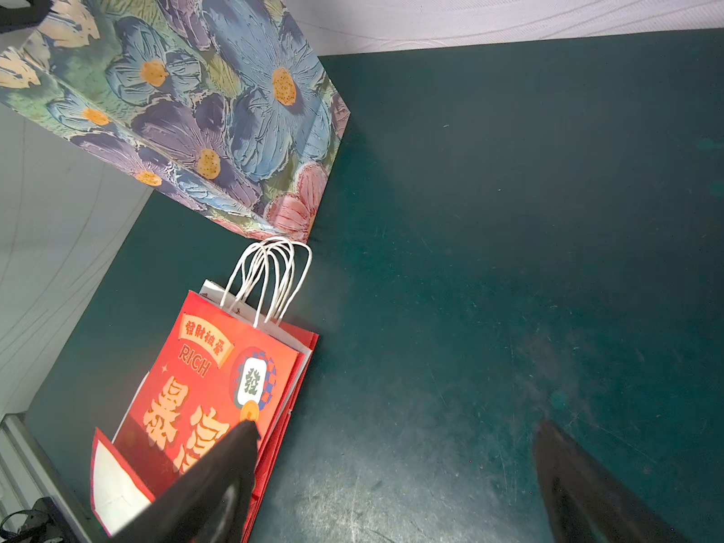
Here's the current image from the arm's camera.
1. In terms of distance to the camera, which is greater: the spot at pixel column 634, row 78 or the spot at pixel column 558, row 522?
The spot at pixel column 634, row 78.
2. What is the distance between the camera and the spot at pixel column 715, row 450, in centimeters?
About 19.2 centimeters.
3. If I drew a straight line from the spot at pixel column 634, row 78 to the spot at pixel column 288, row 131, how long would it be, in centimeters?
About 39.1 centimeters.
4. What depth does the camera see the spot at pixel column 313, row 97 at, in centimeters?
About 40.3 centimeters.
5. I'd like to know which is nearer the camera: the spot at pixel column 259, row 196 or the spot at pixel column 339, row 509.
The spot at pixel column 339, row 509.
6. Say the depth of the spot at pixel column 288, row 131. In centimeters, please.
About 37.5 centimeters.
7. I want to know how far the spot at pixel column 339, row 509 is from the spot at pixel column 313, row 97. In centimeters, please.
About 43.7 centimeters.
